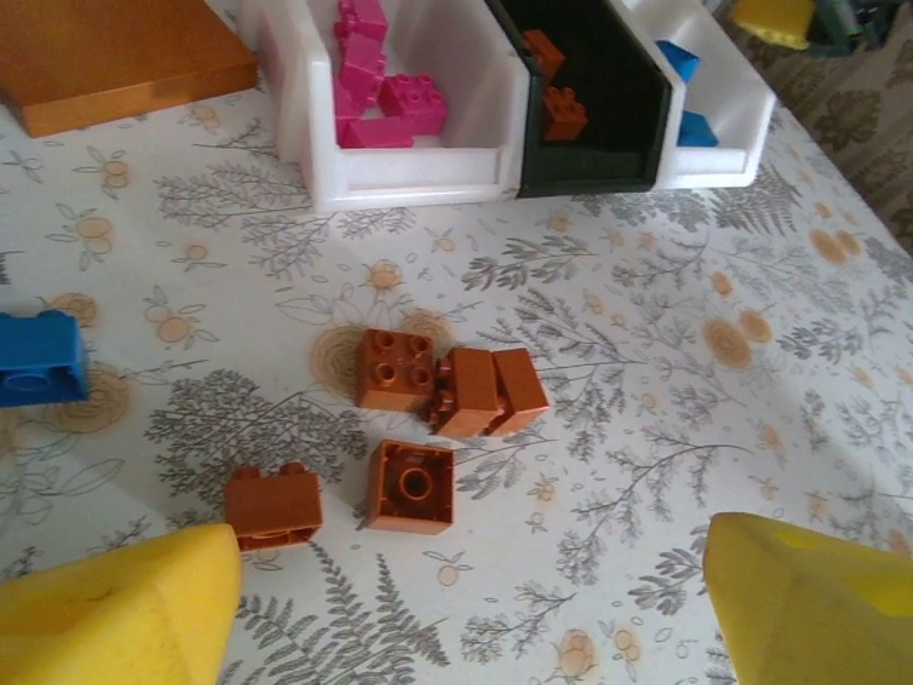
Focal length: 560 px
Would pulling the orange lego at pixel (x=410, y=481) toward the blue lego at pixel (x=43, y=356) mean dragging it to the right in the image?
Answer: No
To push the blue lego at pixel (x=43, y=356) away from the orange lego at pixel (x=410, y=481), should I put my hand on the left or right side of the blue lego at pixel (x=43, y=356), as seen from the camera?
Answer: Right
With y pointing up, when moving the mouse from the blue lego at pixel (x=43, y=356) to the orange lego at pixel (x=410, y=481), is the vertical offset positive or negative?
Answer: Negative
